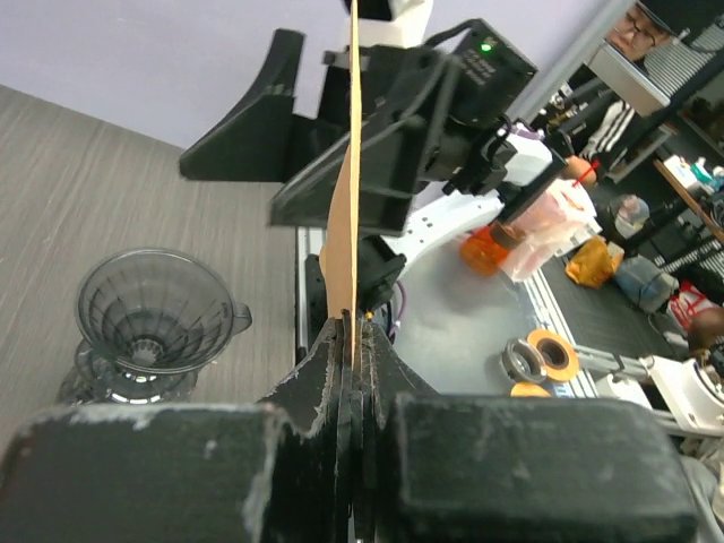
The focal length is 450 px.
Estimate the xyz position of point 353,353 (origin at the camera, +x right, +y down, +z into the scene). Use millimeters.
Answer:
(-2, 19, 105)

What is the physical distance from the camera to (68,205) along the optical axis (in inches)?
20.43

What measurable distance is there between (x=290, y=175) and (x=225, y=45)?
0.402 m

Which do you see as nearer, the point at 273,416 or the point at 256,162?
the point at 273,416

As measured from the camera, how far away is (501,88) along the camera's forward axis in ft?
0.980

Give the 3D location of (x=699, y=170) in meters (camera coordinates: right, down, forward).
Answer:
(2.026, -0.623, 2.642)

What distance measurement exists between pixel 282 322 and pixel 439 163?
318 mm

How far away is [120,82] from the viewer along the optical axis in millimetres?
618

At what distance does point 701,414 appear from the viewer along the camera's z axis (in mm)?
871

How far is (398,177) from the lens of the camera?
24.4cm

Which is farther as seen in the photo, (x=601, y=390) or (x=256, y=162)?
(x=601, y=390)

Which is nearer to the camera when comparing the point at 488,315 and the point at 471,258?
the point at 488,315

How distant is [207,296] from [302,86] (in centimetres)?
43.3

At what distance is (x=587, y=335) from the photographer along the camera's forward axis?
101.52 inches

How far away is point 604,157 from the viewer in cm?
126.5

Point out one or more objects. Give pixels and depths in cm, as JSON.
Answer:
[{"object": "filter", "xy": [353, 169], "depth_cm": 13.8}]

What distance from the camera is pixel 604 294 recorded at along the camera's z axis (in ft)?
10.028

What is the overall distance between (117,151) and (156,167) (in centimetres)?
5.4
